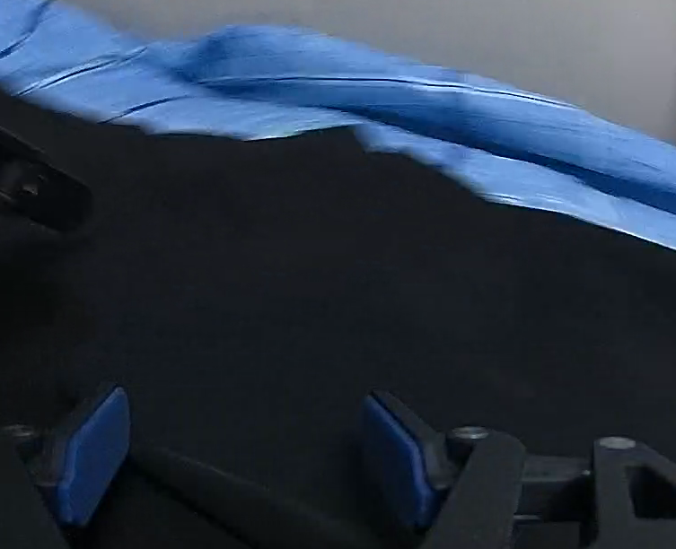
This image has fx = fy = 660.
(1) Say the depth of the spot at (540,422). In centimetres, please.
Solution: 15.8 centimetres
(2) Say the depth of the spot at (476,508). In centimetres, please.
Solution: 7.6 centimetres
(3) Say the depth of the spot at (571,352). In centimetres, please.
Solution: 17.9 centimetres
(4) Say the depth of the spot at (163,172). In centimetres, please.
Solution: 23.4 centimetres
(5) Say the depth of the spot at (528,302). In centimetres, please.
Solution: 19.4 centimetres
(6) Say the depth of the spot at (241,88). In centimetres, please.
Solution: 53.7 centimetres
